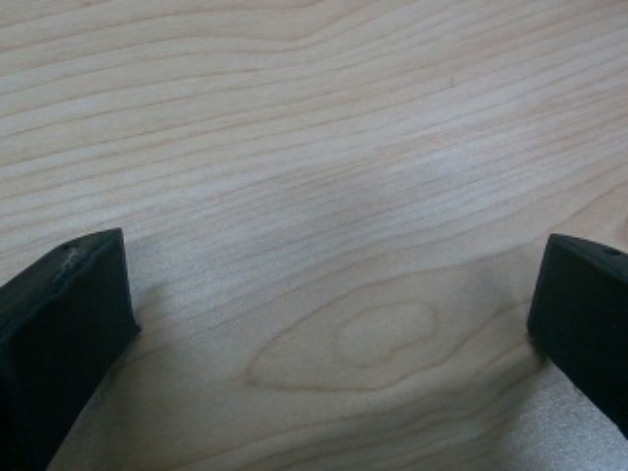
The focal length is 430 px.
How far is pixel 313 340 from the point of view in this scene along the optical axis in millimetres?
95

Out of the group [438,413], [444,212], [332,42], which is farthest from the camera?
[332,42]

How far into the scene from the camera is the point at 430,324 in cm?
9.8

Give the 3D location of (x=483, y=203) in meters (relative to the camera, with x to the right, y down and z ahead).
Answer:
(0.044, -0.008, 0.112)

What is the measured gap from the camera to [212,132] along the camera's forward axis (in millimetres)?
118

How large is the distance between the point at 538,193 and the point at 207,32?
10.9 centimetres

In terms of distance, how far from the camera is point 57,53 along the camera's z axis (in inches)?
5.01

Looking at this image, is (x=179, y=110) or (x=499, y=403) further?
(x=179, y=110)

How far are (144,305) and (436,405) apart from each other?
68 millimetres

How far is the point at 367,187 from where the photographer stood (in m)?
0.11

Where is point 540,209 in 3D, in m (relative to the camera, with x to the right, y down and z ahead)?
(0.058, -0.007, 0.113)

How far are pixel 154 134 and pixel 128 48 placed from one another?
0.04 metres

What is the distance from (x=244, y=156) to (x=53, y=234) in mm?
52

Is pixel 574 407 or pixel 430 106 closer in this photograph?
pixel 574 407

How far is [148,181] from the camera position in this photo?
4.33 inches

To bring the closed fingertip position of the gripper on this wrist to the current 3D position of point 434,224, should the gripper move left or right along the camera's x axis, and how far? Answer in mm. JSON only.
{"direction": "right", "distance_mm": 27}

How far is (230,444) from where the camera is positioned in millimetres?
85

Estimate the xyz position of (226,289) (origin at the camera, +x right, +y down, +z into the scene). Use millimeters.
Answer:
(-21, 13, 99)

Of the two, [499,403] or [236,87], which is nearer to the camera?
[499,403]

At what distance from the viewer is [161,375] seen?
3.54 inches

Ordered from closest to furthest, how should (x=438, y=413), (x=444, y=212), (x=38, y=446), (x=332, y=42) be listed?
1. (x=38, y=446)
2. (x=438, y=413)
3. (x=444, y=212)
4. (x=332, y=42)

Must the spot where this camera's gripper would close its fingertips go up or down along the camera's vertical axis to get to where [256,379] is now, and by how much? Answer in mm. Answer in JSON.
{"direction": "down", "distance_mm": 23}

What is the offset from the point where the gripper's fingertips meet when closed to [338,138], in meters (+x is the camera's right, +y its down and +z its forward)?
(0.003, -0.035, 0.005)

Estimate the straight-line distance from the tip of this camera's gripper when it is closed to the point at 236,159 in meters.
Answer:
0.04

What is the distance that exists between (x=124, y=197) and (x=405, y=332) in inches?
3.04

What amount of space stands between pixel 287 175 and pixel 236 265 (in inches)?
1.11

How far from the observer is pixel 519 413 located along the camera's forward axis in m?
0.09
